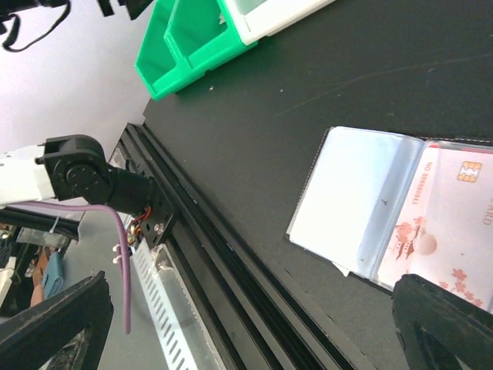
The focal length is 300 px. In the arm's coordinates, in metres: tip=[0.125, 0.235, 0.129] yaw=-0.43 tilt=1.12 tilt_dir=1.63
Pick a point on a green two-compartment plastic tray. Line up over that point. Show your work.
Green two-compartment plastic tray: pixel (192, 36)
Spot straight below the gripper: (402, 311)
Gap right in the picture: about -0.192 m
Gap up in the picture: about 0.375 m
Picture right, in the arm's axes = (cos(yaw), sin(yaw)) = (cos(-0.43), sin(-0.43)) = (0.909, -0.417)
Picture up, in the arm's axes = (-sin(yaw), cos(yaw)) = (0.417, 0.909)
Move = gap right * picture right + gap up * picture up = -0.192 * (0.909, -0.417) + 0.375 * (0.417, 0.909) = (-0.018, 0.421) m
Target = tip + move = (0.125, 0.235) + (-0.018, 0.421) = (0.107, 0.656) m
Distance to move = sqrt((-0.018)^2 + 0.421^2) = 0.421 m
Lined up before the move (within 0.02 m)? 0.421 >= 0.02, so no
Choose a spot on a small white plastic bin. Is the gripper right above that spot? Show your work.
Small white plastic bin: pixel (257, 18)
Spot straight below the gripper: (402, 311)
Gap right in the picture: about -0.070 m
Gap up in the picture: about 0.294 m
Picture right, in the arm's axes = (cos(yaw), sin(yaw)) = (cos(-0.43), sin(-0.43)) = (0.909, -0.417)
Picture up, in the arm's axes = (-sin(yaw), cos(yaw)) = (0.417, 0.909)
Move = gap right * picture right + gap up * picture up = -0.070 * (0.909, -0.417) + 0.294 * (0.417, 0.909) = (0.059, 0.296) m
Target = tip + move = (0.125, 0.235) + (0.059, 0.296) = (0.184, 0.531) m
Distance to move = sqrt(0.059^2 + 0.296^2) = 0.302 m
Lined up (within 0.02 m)? 0.302 >= 0.02, so no
